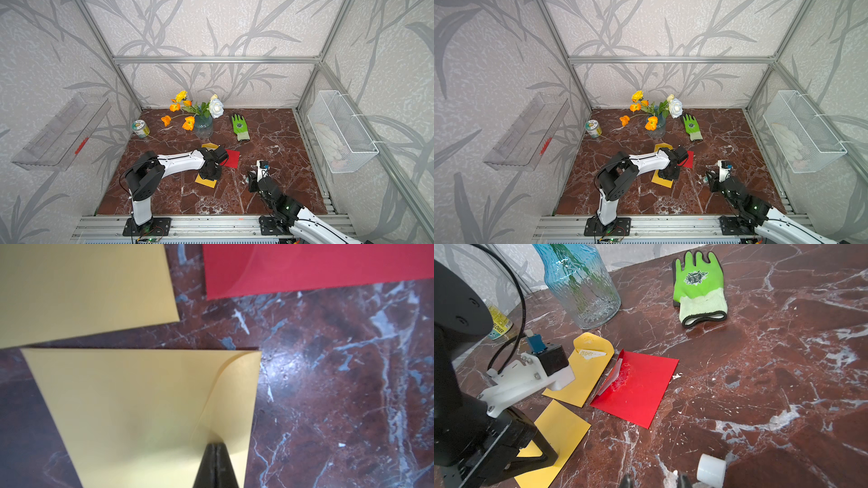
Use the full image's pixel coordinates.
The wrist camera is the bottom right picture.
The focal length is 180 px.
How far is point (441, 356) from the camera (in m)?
0.112
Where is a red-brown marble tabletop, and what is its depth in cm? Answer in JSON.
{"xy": [792, 357], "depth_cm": 22.2}
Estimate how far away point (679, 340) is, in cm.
30.3
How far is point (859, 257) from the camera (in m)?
0.277
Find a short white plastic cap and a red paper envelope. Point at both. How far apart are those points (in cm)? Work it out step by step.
Short white plastic cap: at (710, 471), depth ≈ 16.2 cm
Red paper envelope: at (639, 389), depth ≈ 26.8 cm
Gap in the image plane ≈ 9.6 cm
Depth gap = 26.8 − 16.2 = 10.6 cm
Total distance = √(gap in the image plane² + depth gap²) = √(9.6² + 10.6²) = 14.3 cm
